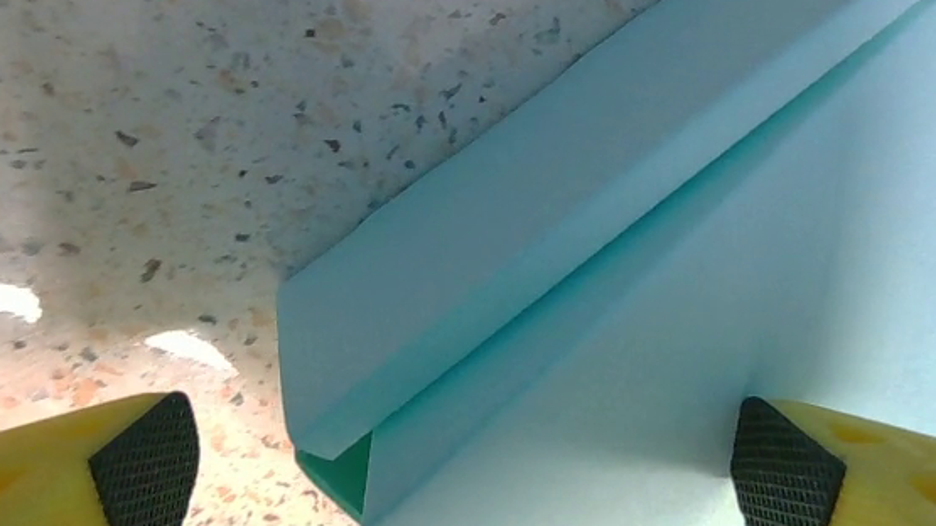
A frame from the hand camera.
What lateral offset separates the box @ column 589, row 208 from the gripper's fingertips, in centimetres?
1.5 centimetres right.
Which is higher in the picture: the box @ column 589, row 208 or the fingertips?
The box @ column 589, row 208.
